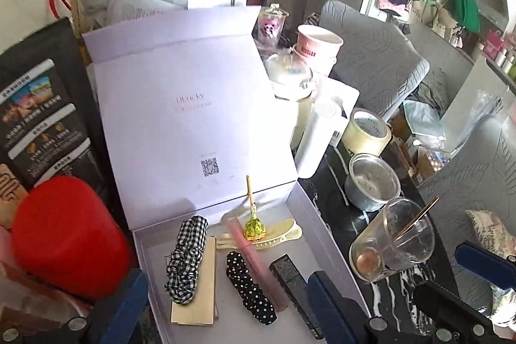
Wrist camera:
Query: Moving rightward in the image from the checked cloth scrunchie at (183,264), is the gripper heading away from or toward the red canister?
Result: Away from.
Query: If the checked cloth scrunchie were turned to face the red canister, would it be facing to the left or right in the photo?
Result: Left.
